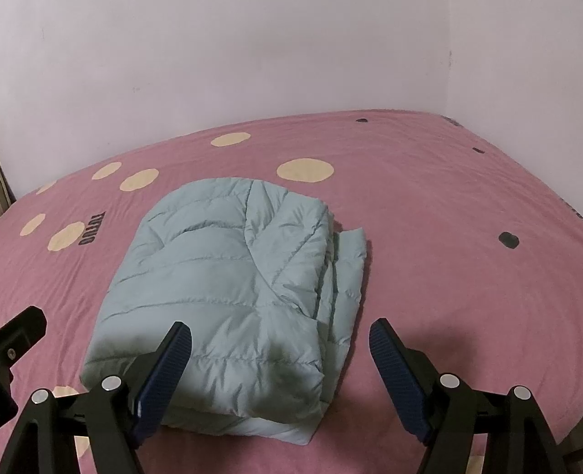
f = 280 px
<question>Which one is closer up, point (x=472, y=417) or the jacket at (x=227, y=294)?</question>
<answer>Point (x=472, y=417)</answer>
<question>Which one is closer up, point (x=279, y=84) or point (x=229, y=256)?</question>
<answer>Point (x=229, y=256)</answer>
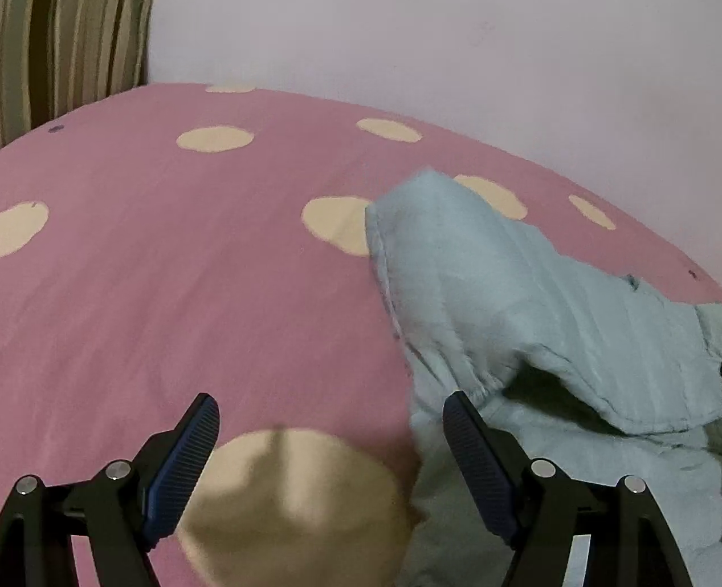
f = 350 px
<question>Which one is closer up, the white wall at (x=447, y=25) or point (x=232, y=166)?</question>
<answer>Point (x=232, y=166)</answer>
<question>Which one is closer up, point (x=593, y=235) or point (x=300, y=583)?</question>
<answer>Point (x=300, y=583)</answer>
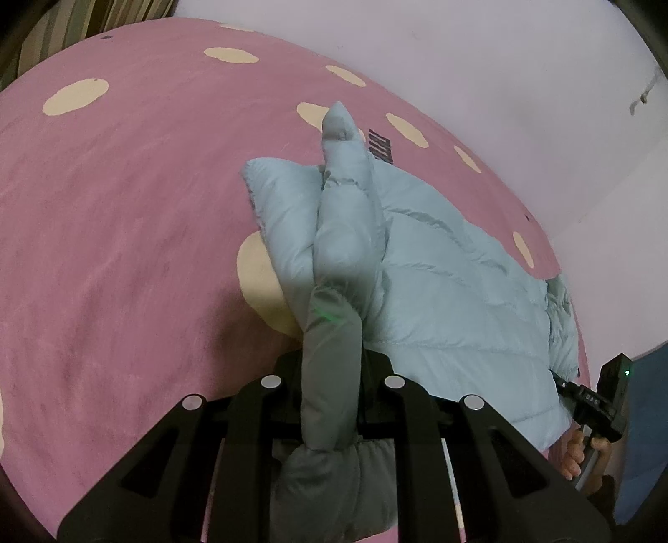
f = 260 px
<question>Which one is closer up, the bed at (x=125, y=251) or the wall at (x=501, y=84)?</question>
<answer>The bed</answer>
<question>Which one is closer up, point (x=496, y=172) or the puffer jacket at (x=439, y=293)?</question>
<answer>The puffer jacket at (x=439, y=293)</answer>
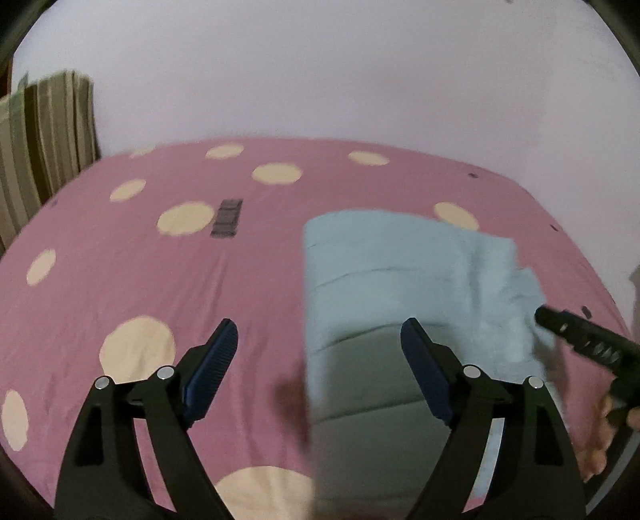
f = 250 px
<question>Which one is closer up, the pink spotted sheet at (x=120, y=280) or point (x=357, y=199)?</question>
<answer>The pink spotted sheet at (x=120, y=280)</answer>
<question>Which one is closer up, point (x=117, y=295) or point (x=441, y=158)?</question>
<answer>Point (x=117, y=295)</answer>
